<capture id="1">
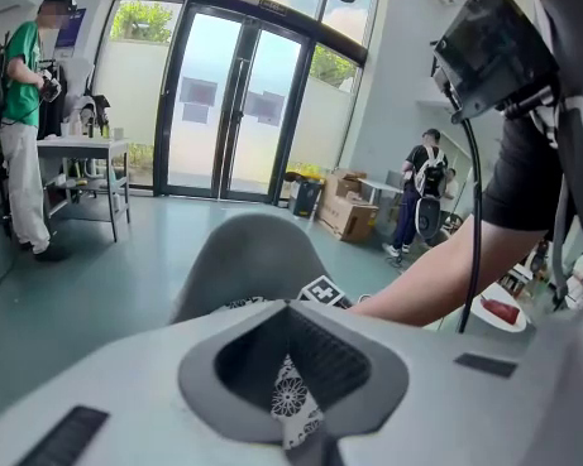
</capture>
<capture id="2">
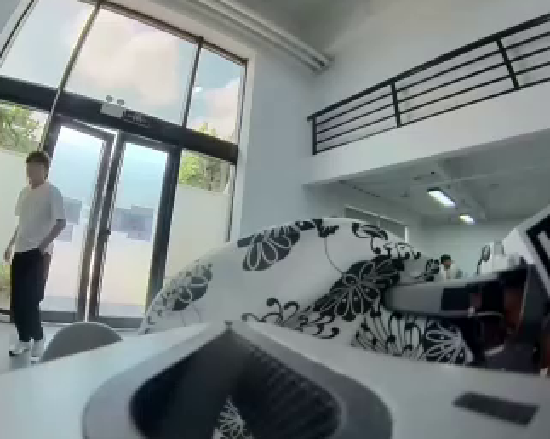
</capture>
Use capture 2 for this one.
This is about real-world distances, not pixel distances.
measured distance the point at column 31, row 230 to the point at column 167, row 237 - 1.59 m
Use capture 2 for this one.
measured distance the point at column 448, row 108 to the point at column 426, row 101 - 0.32 m
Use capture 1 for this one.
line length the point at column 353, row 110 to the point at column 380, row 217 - 1.73 m
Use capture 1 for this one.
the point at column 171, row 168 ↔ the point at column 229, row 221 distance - 2.23 m
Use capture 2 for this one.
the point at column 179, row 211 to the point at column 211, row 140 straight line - 1.15 m
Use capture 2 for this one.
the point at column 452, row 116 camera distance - 2.66 m
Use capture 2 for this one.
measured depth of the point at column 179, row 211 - 3.15 m
